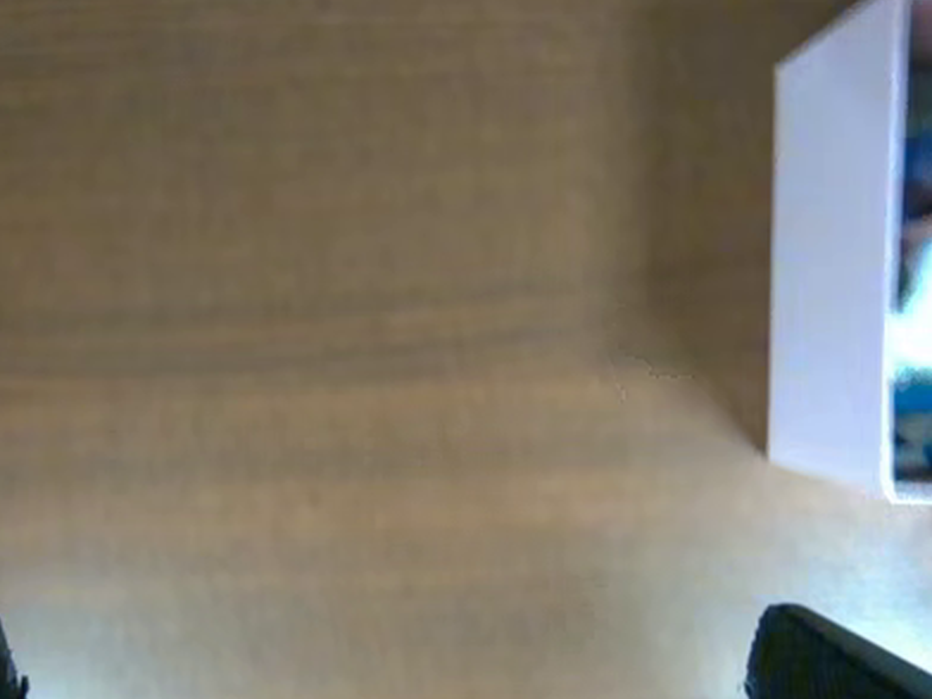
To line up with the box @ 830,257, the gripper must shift right.
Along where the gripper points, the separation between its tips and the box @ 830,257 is 239 mm.
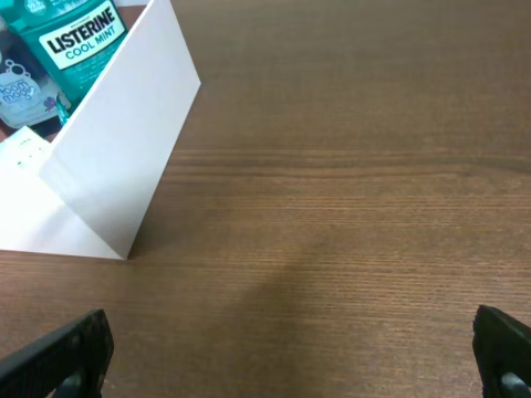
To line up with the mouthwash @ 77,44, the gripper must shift left.
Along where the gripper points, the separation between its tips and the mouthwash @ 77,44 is 201 mm.
